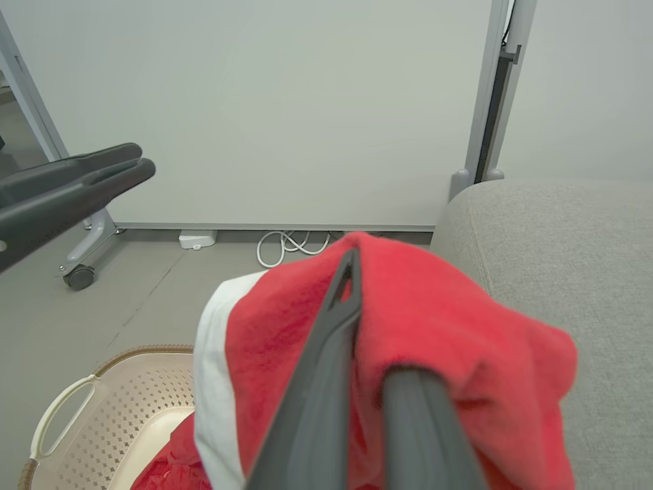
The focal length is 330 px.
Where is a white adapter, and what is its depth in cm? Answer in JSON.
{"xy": [197, 239], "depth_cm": 92.5}
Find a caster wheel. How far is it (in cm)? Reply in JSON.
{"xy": [79, 275], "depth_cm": 79.1}
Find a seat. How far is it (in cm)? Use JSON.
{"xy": [651, 286], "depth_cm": 29.0}
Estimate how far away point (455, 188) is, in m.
0.80
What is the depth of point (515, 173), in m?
0.78
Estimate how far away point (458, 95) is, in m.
0.67
